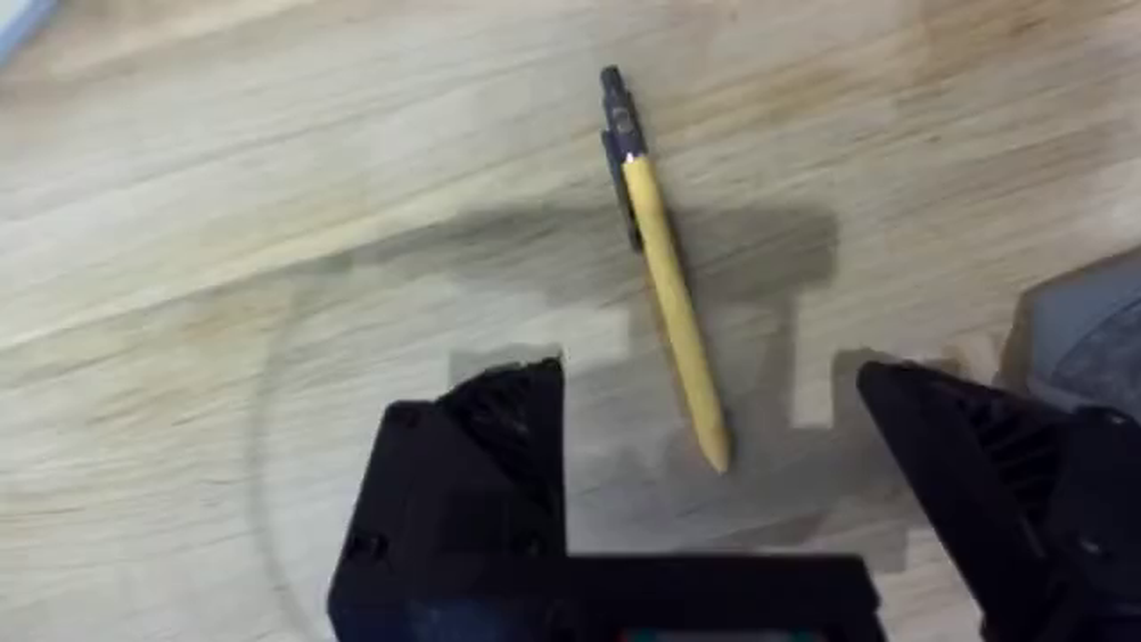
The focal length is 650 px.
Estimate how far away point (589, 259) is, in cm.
23.5
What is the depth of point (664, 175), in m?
0.234
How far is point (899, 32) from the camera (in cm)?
22.9
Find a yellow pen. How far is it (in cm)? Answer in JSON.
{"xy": [635, 184], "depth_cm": 22.5}
